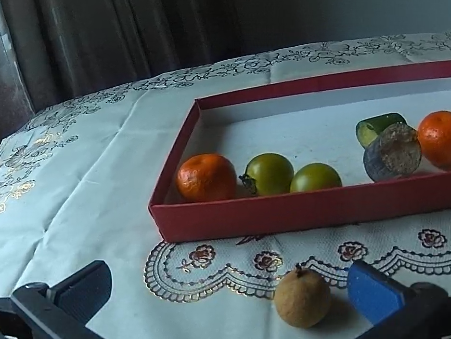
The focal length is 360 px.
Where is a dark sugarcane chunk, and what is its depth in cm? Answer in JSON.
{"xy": [393, 159], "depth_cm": 22.2}
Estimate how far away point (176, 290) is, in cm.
21.4
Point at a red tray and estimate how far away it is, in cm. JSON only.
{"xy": [360, 206], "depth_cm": 21.2}
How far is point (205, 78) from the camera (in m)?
0.554
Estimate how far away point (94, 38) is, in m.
0.782
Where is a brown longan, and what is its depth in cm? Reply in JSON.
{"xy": [301, 299], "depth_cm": 16.2}
